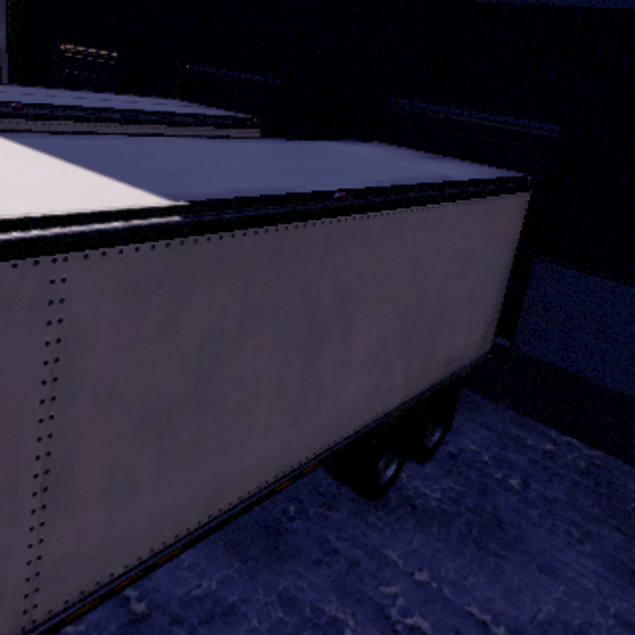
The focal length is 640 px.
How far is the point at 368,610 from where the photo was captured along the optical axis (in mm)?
6937

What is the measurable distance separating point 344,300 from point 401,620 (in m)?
3.26

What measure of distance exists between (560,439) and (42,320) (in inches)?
364

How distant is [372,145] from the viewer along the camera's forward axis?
32.1 ft

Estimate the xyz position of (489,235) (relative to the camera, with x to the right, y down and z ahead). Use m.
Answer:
(2.19, -1.13, 8.48)

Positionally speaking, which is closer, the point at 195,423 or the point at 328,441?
the point at 195,423

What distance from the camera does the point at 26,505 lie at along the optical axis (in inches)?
148

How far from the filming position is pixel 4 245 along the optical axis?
298 centimetres

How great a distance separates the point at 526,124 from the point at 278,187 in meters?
5.74

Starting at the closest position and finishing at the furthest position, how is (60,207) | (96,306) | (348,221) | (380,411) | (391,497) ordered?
(60,207) < (96,306) < (348,221) < (380,411) < (391,497)

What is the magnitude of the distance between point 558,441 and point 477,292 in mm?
3288

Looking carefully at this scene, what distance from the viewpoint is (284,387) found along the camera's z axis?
566 centimetres

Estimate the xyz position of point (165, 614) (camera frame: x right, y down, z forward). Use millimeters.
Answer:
(-1464, 2710, 6353)

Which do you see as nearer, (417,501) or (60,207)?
(60,207)

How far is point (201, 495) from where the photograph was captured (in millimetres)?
5205

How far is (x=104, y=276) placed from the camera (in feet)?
11.7

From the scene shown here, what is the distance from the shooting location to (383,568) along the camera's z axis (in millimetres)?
7493

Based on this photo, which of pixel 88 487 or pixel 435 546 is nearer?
pixel 88 487

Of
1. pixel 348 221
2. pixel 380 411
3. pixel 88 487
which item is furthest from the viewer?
pixel 380 411

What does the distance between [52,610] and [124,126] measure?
269 inches

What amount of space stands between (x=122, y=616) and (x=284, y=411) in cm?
248

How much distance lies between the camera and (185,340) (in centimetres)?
437

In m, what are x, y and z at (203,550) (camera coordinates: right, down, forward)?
(-1.26, 2.41, 7.15)
